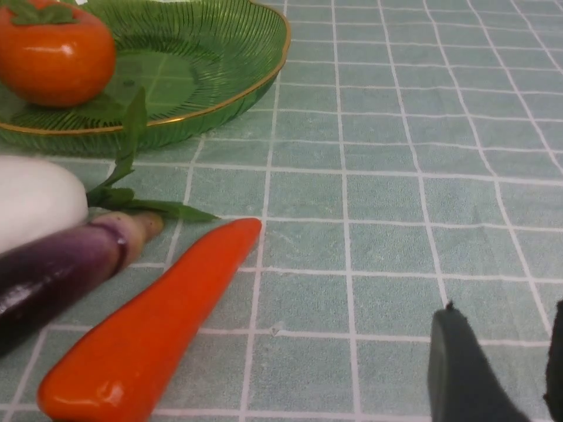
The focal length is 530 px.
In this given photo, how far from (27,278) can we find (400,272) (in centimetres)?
17.7

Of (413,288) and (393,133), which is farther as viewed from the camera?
(393,133)

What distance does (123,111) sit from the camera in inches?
15.23

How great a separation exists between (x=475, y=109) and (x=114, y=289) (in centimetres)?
28.7

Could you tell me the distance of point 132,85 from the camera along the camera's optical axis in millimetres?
416

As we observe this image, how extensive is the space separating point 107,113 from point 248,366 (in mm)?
230

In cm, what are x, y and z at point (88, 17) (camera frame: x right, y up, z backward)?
(-13.2, 13.3, -37.6)

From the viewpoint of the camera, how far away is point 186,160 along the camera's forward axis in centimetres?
34.7

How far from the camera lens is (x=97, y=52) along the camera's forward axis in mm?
370

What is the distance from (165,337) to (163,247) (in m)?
0.086

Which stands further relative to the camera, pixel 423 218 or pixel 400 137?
pixel 400 137

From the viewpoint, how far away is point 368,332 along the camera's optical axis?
0.249 metres

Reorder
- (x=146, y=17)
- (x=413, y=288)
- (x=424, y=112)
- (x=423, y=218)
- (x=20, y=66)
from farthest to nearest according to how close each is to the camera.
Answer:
1. (x=146, y=17)
2. (x=424, y=112)
3. (x=20, y=66)
4. (x=423, y=218)
5. (x=413, y=288)

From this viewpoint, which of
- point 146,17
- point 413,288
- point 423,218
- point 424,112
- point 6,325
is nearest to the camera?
point 6,325

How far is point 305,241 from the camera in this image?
0.961ft

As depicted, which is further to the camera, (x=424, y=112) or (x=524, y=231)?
(x=424, y=112)

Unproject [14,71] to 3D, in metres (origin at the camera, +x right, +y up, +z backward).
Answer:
(-0.168, 0.088, -0.344)

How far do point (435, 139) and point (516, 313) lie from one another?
149 millimetres

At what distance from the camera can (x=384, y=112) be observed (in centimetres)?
39.3

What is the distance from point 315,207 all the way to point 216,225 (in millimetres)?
59

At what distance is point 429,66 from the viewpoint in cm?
44.7

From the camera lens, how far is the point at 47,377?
0.630 ft

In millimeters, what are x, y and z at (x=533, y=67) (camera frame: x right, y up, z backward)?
(214, 121, -447)
